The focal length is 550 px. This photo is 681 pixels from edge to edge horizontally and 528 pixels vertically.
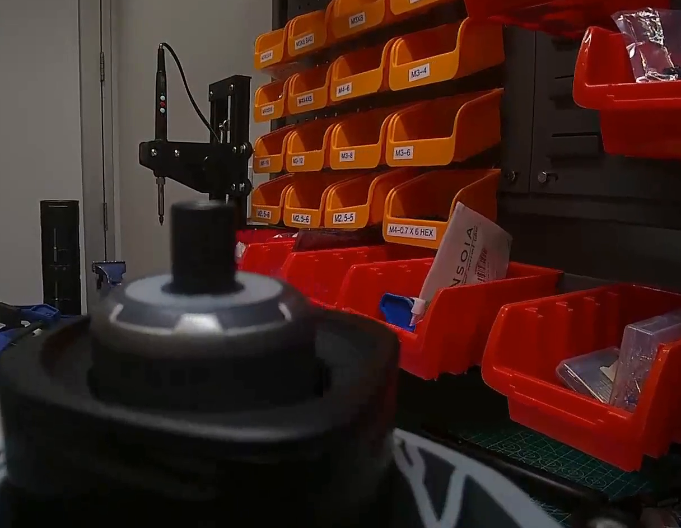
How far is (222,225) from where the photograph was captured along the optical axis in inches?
3.26

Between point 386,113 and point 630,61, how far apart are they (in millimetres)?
338

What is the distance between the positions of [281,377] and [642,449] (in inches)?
11.21

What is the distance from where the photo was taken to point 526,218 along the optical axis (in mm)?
553

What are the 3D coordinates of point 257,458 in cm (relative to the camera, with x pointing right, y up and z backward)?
(-0.9, -2.4, -6.5)

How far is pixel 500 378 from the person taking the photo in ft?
1.128

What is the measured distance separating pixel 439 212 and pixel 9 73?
2100mm

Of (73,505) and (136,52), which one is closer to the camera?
(73,505)

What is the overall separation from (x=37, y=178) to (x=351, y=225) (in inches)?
76.66

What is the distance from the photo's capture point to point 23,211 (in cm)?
205.6

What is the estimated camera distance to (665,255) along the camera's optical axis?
44.5 centimetres

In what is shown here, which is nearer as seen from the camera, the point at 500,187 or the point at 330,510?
the point at 330,510

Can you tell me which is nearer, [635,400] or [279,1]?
[635,400]

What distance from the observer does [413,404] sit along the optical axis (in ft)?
1.880

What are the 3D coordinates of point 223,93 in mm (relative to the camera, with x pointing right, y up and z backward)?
(-155, 241, -748)

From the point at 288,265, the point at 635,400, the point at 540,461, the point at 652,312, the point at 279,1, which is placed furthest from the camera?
the point at 279,1

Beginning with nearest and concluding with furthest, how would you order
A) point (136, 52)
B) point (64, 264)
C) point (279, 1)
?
point (64, 264), point (279, 1), point (136, 52)

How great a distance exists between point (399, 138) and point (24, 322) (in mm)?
506

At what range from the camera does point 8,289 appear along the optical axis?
80.83 inches

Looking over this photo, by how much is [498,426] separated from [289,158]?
1.363 feet

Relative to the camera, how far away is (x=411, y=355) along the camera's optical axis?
41.4cm

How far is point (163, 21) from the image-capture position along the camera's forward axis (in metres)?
1.637

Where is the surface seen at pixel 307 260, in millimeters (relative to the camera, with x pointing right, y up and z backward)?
(-30, 5, -560)
